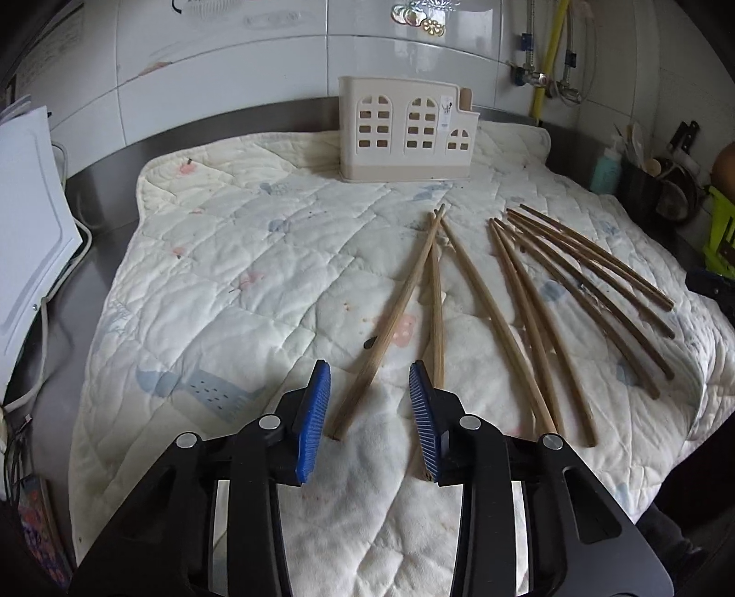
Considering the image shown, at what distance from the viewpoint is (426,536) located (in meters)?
0.083

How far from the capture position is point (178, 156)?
0.960 ft

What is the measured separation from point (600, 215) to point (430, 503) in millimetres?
476

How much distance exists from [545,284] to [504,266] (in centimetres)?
3.9

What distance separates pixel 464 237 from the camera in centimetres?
25.0

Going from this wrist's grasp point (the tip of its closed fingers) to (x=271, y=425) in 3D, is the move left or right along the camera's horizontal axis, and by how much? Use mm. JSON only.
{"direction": "left", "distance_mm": 28}

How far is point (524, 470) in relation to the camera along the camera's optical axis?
0.184 feet

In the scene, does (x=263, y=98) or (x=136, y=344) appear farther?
(x=263, y=98)

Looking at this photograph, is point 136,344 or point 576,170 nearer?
point 136,344

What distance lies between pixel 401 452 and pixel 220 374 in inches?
4.09

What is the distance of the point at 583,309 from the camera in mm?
181

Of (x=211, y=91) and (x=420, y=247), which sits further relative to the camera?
(x=211, y=91)

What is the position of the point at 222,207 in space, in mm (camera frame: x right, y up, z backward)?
(-180, 108, -299)

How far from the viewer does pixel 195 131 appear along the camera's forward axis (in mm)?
295

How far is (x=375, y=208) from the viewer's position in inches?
11.40

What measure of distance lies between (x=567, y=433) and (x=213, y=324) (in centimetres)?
22.1

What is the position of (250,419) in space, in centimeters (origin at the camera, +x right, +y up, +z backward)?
(-5.9, -6.0, -12.1)

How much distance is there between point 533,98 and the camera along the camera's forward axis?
0.432 m

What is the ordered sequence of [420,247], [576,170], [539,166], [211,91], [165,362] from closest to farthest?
[165,362] → [420,247] → [211,91] → [539,166] → [576,170]

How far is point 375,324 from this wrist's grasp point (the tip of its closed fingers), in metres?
0.043

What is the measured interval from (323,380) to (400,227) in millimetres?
184

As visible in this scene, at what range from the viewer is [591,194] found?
1.333 ft

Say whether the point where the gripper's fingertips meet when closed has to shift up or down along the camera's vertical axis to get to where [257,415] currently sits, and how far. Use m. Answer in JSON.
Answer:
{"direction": "down", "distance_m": 0.023}

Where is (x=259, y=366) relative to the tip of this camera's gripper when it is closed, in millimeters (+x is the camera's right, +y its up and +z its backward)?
(-61, -3, -14)

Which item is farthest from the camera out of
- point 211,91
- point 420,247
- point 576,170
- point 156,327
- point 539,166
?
point 576,170

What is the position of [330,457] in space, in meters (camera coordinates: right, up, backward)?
(-0.017, -0.071, -0.110)

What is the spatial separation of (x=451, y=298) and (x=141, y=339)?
22.2 cm
